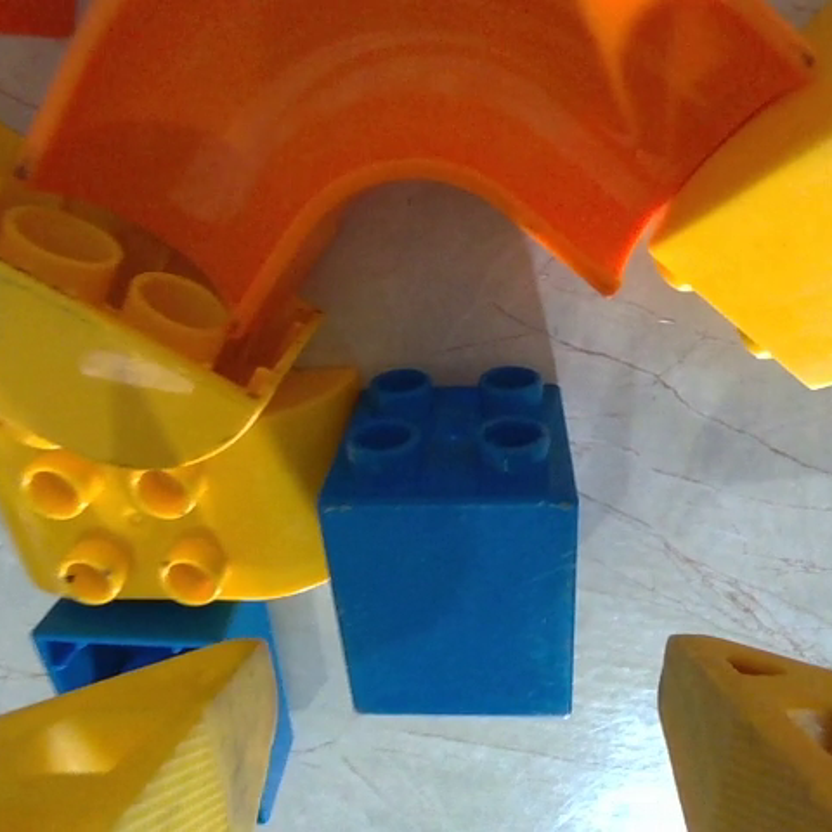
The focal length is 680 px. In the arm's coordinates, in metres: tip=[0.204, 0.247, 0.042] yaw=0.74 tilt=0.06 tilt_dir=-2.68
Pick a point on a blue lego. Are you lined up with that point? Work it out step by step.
Blue lego: at (449, 498)
Where the gripper would land: (465, 672)
Error right in the picture ≈ -0.002 m
Error up in the picture ≈ 0.028 m
Picture right, in the arm's axes = (cos(yaw), sin(yaw)) = (cos(0.74), sin(0.74)) = (0.738, 0.674)
Picture up, in the arm's axes = (-sin(yaw), cos(yaw)) = (-0.674, 0.738)
Move = error right × picture right + error up × picture up = -0.002 × (0.738, 0.674) + 0.028 × (-0.674, 0.738) = (-0.020, 0.019) m
Goal = tip + move = (0.204, 0.247) + (-0.020, 0.019) = (0.184, 0.266) m
Length of the move = √((-0.020)² + 0.019²) = 0.028 m
Lined up (within 0.02 m)? 0.028 ≥ 0.02, so no
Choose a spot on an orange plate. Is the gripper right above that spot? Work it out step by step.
Orange plate: at (226, 122)
Where the gripper would land: (465, 672)
Error right in the picture ≈ -0.029 m
Error up in the picture ≈ 0.069 m
Picture right, in the arm's axes = (cos(yaw), sin(yaw)) = (cos(0.74), sin(0.74)) = (0.738, 0.674)
Picture up, in the arm's axes = (-sin(yaw), cos(yaw)) = (-0.674, 0.738)
Move = error right × picture right + error up × picture up = -0.029 × (0.738, 0.674) + 0.069 × (-0.674, 0.738) = (-0.068, 0.031) m
Goal = tip + move = (0.204, 0.247) + (-0.068, 0.031) = (0.136, 0.278) m
Length of the move = √((-0.068)² + 0.031²) = 0.075 m
Lined up (within 0.02 m)? 0.075 ≥ 0.02, so no
